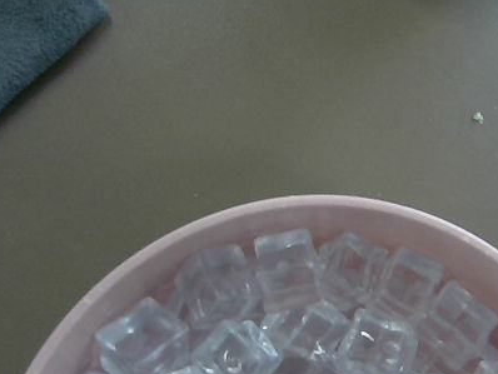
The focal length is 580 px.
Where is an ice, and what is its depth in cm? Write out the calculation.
Location: (142, 345)
Opposite edges: (108, 372), (175, 319)
Size in the image = sqrt((175 - 108)**2 + (372 - 319)**2) = 85 px
Real size ~ 2.8 cm
Distance from the camera = focal length * real size / size in the image = 580 * 2.8 / 85 = 19.1 cm
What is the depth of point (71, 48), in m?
0.283
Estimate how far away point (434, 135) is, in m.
0.298
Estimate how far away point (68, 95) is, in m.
0.280
